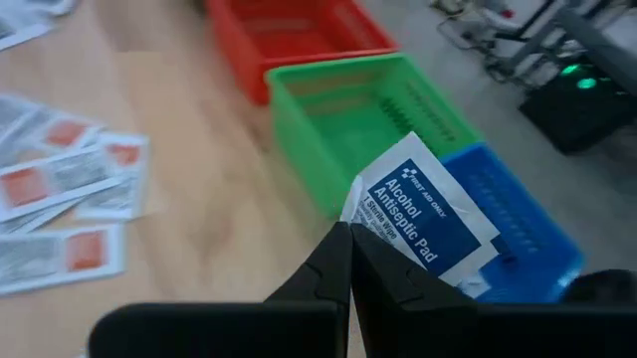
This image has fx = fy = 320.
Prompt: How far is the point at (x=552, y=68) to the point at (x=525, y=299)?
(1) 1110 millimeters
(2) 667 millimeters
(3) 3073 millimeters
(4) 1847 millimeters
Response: (3) 3073 millimeters

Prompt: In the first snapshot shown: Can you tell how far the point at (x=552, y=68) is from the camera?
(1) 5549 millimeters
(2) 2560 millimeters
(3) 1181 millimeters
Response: (2) 2560 millimeters

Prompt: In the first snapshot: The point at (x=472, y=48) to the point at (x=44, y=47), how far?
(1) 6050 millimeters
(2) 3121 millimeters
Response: (2) 3121 millimeters

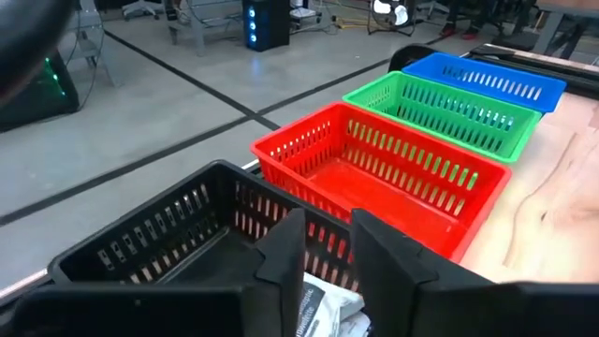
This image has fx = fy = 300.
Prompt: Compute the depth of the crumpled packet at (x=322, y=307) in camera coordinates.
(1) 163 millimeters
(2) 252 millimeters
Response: (1) 163 millimeters

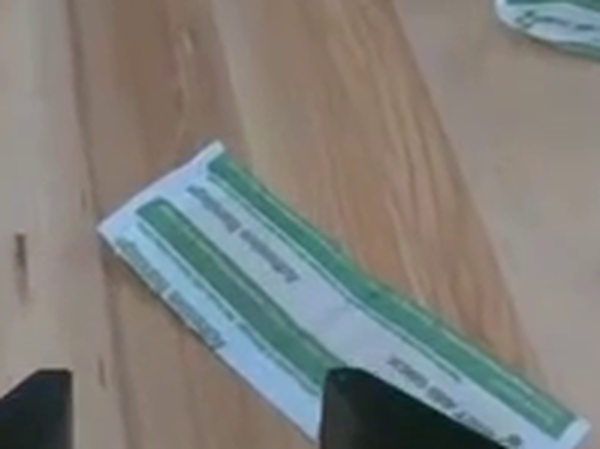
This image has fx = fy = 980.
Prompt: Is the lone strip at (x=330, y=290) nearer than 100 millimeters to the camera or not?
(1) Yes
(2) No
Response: (2) No

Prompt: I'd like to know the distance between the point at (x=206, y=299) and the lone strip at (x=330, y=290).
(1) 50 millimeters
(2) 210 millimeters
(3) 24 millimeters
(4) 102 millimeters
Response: (3) 24 millimeters

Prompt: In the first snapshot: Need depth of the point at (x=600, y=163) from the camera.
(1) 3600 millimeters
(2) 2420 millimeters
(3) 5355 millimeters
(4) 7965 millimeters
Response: (2) 2420 millimeters

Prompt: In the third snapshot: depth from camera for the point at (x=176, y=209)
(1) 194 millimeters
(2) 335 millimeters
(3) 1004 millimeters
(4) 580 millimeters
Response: (1) 194 millimeters

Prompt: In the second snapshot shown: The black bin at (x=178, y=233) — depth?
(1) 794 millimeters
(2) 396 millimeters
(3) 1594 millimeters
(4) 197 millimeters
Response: (4) 197 millimeters

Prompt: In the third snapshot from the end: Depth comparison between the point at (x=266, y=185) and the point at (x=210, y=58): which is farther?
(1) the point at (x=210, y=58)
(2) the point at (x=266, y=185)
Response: (1) the point at (x=210, y=58)

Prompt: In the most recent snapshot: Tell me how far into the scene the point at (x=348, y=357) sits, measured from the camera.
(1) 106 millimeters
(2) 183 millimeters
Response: (2) 183 millimeters

